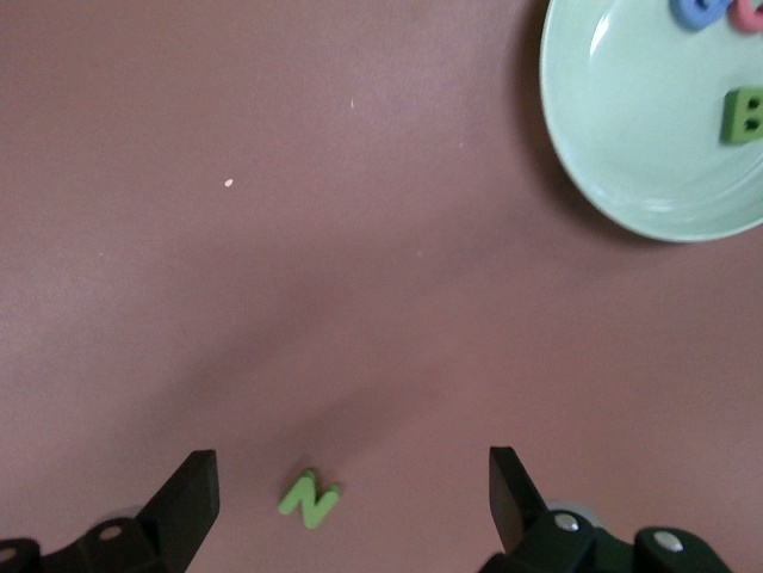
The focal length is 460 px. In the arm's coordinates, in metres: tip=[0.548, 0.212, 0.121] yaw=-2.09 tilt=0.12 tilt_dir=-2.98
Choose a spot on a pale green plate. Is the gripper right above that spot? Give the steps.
Pale green plate: pixel (634, 86)
Spot straight below the gripper: (349, 343)
Error right in the picture ≈ 0.170 m
Error up in the picture ≈ 0.149 m
Picture right, in the arm's axes = (cos(yaw), sin(yaw)) = (cos(-2.09), sin(-2.09)) = (-0.496, -0.868)
Picture up, in the arm's axes = (-sin(yaw), cos(yaw)) = (0.868, -0.496)
Move = error right × picture right + error up × picture up = 0.170 × (-0.496, -0.868) + 0.149 × (0.868, -0.496) = (0.045, -0.221) m
New position = tip + move = (0.548, 0.212) + (0.045, -0.221) = (0.593, -0.009) m
Distance to move = √(0.045² + (-0.221)²) = 0.226 m
Lined up (within 0.02 m)? 0.226 ≥ 0.02, so no
